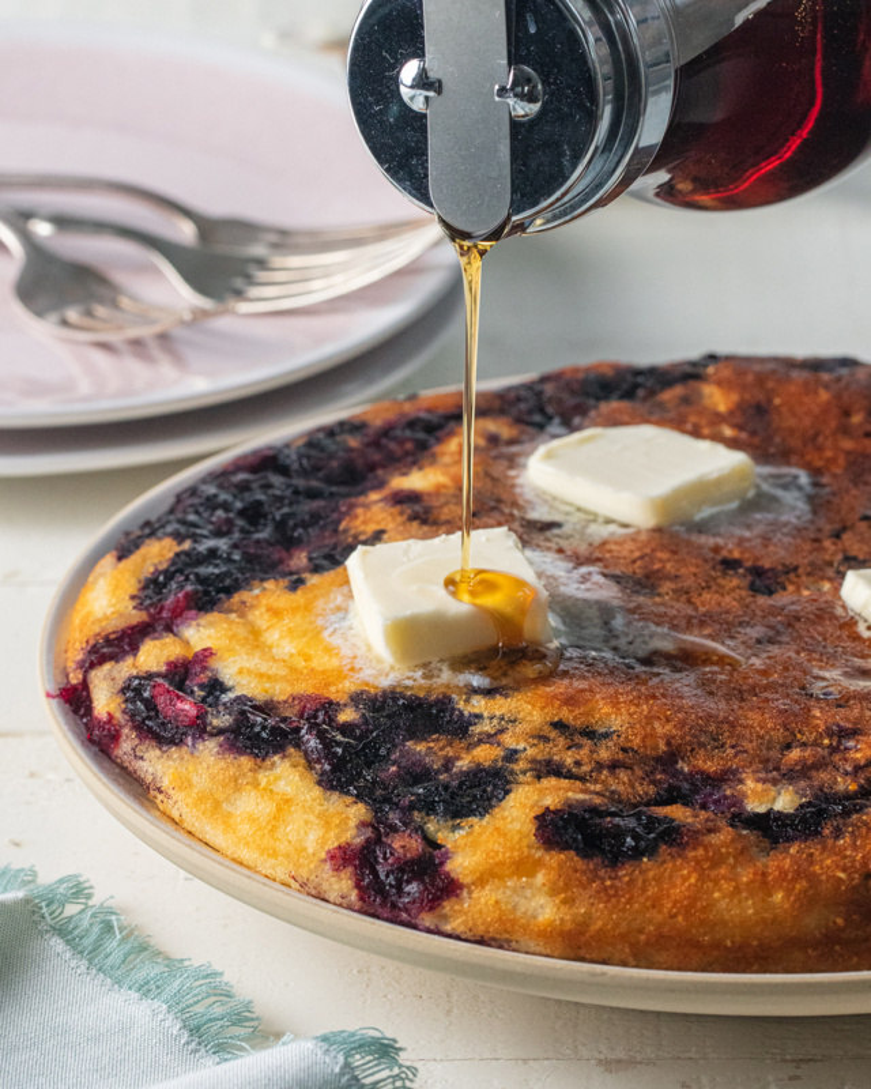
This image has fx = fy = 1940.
By real-world size, the winner out of the square pat of butter @ (641, 473) and the amber maple syrup @ (482, 580) is the amber maple syrup.
Checking the square pat of butter @ (641, 473) against the silver fork @ (255, 271), the farther from the camera turns out to be the silver fork.
The z-distance from the camera to the amber maple syrup @ (482, 580) is 33 cm.
